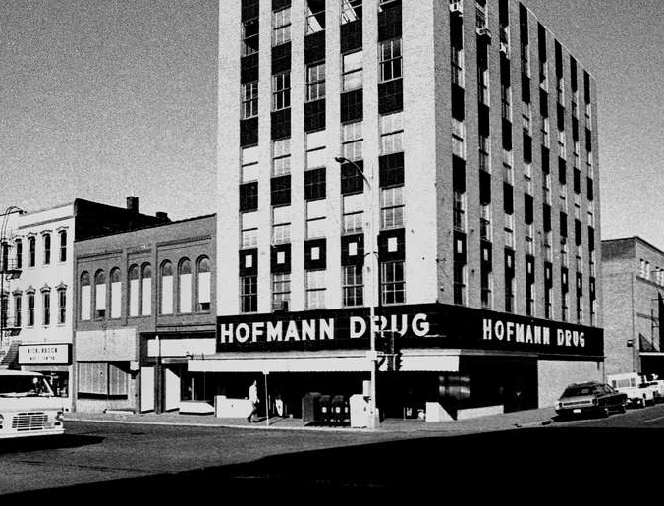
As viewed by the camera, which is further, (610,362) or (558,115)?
(610,362)

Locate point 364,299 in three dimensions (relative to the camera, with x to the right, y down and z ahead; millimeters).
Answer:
(1563, 2194, 40110)

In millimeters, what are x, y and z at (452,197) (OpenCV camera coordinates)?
(5716, -2616, 40119)

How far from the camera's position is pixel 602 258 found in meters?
70.1

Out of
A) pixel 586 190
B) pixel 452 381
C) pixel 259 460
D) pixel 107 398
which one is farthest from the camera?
pixel 586 190

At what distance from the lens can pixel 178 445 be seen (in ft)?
86.4

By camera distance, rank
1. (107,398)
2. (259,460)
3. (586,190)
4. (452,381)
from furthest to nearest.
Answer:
(586,190) > (107,398) > (452,381) > (259,460)

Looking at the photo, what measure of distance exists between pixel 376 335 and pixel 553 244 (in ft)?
62.0

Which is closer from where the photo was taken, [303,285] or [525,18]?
[303,285]

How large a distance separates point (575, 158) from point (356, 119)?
22.7 m

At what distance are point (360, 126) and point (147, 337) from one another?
1794 cm

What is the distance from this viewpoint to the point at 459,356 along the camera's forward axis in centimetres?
3821

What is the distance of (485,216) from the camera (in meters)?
43.9

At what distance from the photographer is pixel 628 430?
93.7 feet

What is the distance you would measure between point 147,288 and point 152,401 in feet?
21.5

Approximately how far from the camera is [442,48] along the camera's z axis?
4021cm

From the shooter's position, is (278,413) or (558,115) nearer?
(278,413)

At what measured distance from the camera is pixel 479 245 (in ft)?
140

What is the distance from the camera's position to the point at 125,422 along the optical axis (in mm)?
40751

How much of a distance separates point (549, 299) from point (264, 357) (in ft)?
62.0

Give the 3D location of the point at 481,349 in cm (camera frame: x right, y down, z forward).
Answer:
(718, 462, 4062)

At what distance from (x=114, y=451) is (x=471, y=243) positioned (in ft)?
75.3

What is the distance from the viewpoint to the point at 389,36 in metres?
40.9
